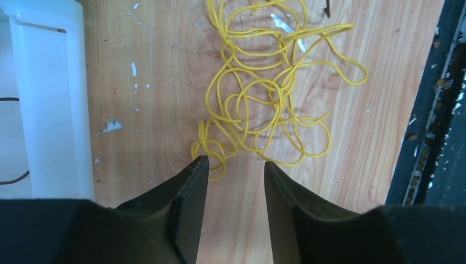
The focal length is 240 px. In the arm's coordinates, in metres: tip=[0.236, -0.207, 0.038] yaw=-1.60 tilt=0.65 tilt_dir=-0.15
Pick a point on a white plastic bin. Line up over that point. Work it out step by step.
White plastic bin: pixel (44, 121)
Spot straight below the gripper: (233, 150)
Gap right in the image ≈ -0.097 m
Gap up in the image ≈ 0.030 m
Image right, in the arm's axes = (cos(yaw), sin(yaw)) = (cos(-1.60), sin(-1.60)) = (-0.029, -1.000)
Image up, in the arm's axes = (-sin(yaw), cos(yaw)) = (1.000, -0.029)
Move = gap right × image right + gap up × image up = -0.097 × (-0.029, -1.000) + 0.030 × (1.000, -0.029) = (0.033, 0.096) m
Target = tip + move = (0.236, -0.207) + (0.033, 0.096) = (0.269, -0.111) m
Length of the move = √(0.033² + 0.096²) = 0.102 m
Lined up to begin with (within 0.02 m)? 0.102 ≥ 0.02, so no
